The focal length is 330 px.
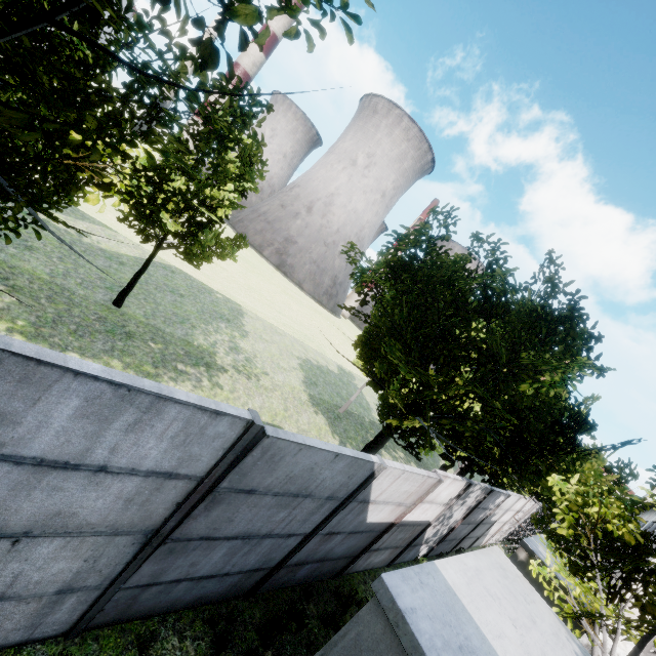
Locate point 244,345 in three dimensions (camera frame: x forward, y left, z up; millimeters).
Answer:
(17344, 4417, -948)

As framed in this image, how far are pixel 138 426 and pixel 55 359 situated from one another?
0.94 m

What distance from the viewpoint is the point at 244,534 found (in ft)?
15.6

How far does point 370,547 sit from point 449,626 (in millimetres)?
4884

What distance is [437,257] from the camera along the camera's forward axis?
28.8ft

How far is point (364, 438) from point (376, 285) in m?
11.2

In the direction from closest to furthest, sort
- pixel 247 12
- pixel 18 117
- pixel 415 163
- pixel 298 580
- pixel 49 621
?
pixel 247 12 < pixel 18 117 < pixel 49 621 < pixel 298 580 < pixel 415 163

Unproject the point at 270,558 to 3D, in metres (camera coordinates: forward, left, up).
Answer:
(5.67, 1.00, -3.98)

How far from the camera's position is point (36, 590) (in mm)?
3438

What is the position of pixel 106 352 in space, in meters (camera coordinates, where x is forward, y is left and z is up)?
(9.03, 6.11, -0.66)

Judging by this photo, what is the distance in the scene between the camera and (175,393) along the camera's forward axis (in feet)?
10.1

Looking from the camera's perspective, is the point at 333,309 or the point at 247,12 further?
the point at 333,309

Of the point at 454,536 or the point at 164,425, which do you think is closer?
the point at 164,425

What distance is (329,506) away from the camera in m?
5.60

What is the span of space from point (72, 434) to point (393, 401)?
962 cm

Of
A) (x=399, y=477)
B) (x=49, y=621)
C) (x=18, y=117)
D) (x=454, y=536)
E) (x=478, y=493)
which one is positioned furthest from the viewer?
(x=454, y=536)

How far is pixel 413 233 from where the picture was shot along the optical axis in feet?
27.1

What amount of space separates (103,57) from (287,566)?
880 centimetres

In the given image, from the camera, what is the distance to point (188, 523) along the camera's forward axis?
12.9 feet

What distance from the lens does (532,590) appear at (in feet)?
21.6

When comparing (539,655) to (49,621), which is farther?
(539,655)

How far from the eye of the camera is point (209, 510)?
4.00 metres

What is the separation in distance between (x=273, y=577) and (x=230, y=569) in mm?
1513
